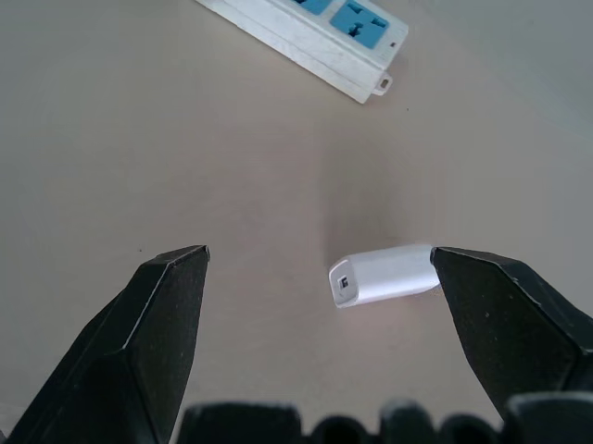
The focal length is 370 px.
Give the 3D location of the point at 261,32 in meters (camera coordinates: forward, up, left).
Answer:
(0.259, 0.135, 0.021)

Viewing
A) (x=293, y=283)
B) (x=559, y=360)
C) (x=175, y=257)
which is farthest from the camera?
(x=293, y=283)

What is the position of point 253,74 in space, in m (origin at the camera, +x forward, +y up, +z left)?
(0.256, 0.104, 0.027)

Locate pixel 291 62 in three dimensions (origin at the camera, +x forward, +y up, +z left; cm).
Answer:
(27.0, 11.8, 0.0)

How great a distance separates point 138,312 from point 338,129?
0.219 meters

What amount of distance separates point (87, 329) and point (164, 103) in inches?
7.76

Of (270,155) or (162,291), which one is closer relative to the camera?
(162,291)

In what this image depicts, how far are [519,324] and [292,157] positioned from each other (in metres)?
0.188

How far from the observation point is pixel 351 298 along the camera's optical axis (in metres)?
0.188

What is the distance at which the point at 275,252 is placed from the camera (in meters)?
0.213

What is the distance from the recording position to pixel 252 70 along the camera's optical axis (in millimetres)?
257

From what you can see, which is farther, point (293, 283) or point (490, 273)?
point (293, 283)

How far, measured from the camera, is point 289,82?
0.860 feet

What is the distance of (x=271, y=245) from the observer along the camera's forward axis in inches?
8.43

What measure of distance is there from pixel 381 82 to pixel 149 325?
248mm

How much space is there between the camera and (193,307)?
0.297 feet

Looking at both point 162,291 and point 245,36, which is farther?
point 245,36

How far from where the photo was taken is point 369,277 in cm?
18.4

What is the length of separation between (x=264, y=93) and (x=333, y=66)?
53 millimetres

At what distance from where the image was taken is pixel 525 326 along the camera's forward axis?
67 millimetres

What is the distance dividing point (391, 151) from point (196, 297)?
209 millimetres

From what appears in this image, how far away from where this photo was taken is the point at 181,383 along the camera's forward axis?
7.9cm

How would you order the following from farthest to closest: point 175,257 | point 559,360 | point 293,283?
1. point 293,283
2. point 175,257
3. point 559,360
